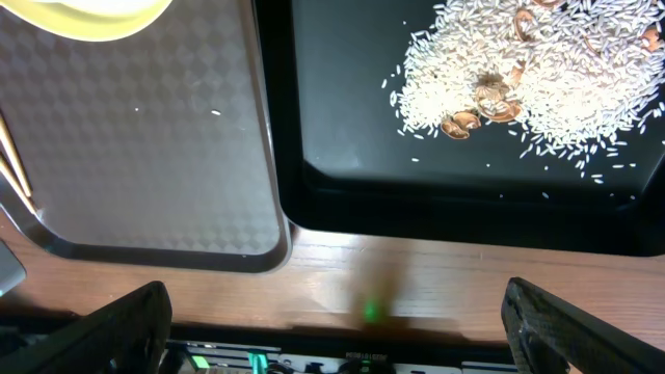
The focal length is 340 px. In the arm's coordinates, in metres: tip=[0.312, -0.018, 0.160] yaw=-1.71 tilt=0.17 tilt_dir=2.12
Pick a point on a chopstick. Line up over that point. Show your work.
Chopstick: at (26, 187)
Where the gripper would land: (361, 113)
Gap right in the picture ≈ -0.331 m
Gap up in the picture ≈ -0.094 m
Picture right, in the arm's axes = (cos(yaw), sin(yaw)) = (cos(-1.71), sin(-1.71)) = (-0.139, -0.990)
Picture up, in the arm's axes = (-sin(yaw), cos(yaw)) = (0.990, -0.139)
Move = gap right × picture right + gap up × picture up = -0.331 × (-0.139, -0.990) + (-0.094) × (0.990, -0.139) = (-0.047, 0.341) m
Target = tip + move = (0.312, -0.018) + (-0.047, 0.341) = (0.265, 0.323) m
Length of the move = √((-0.047)² + 0.341²) = 0.344 m
Already lined up (within 0.02 m)? 0.344 ≥ 0.02, so no
